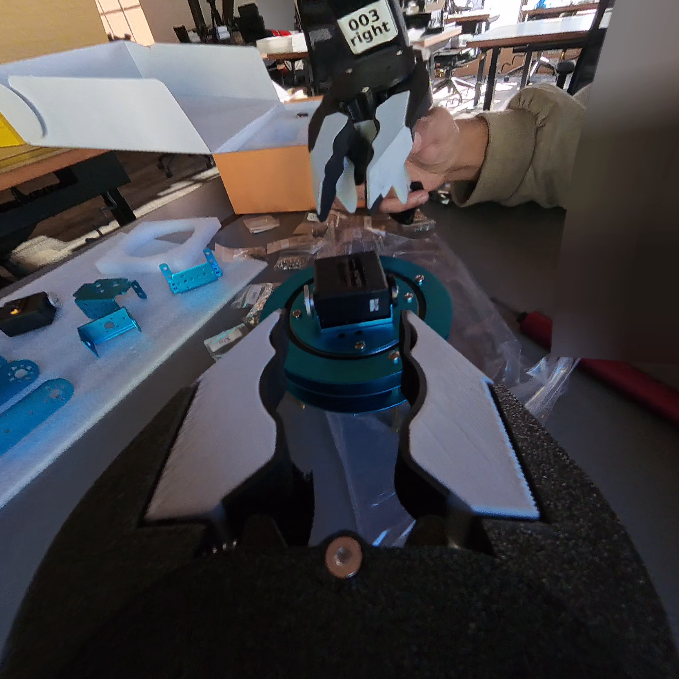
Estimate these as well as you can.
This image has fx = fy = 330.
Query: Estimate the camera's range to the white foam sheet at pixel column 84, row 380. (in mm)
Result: 293
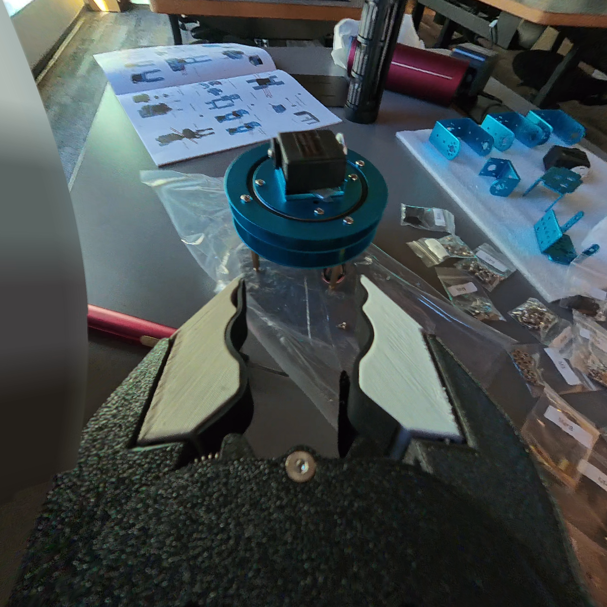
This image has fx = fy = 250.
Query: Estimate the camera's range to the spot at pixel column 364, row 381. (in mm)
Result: 74
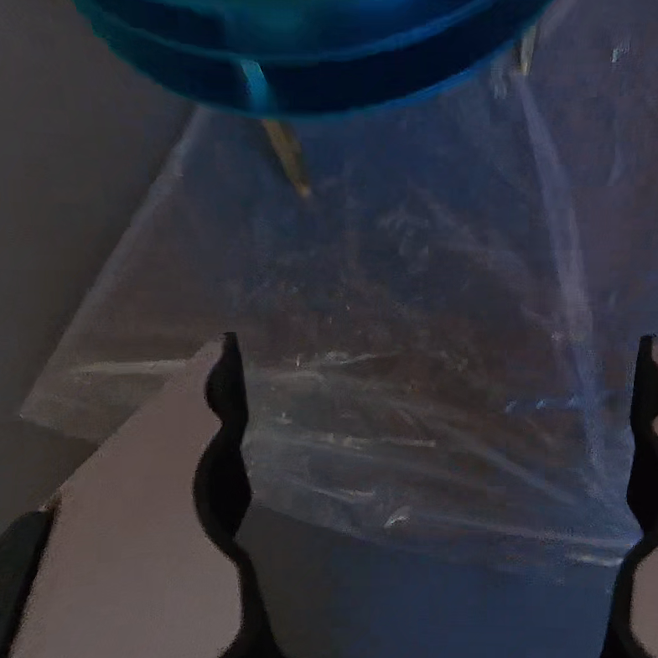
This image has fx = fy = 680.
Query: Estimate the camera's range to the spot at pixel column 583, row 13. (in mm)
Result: 195
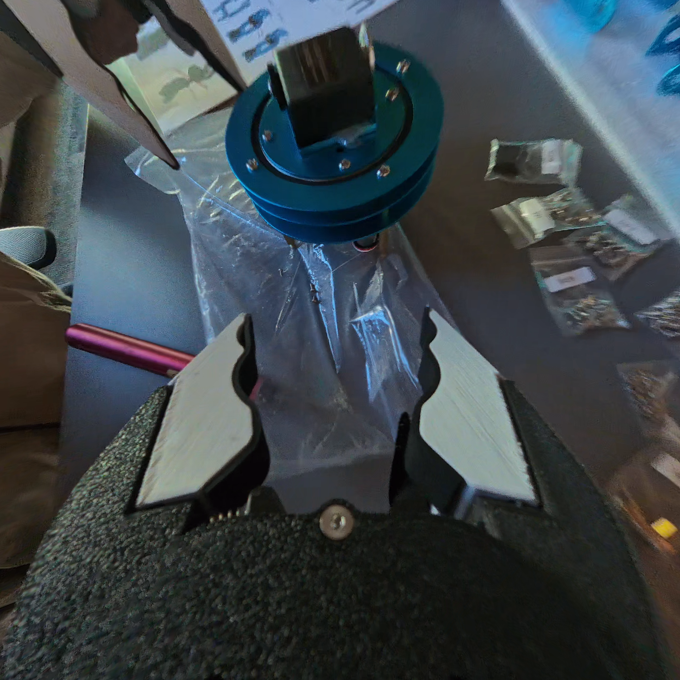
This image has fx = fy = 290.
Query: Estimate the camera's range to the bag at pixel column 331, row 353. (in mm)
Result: 195
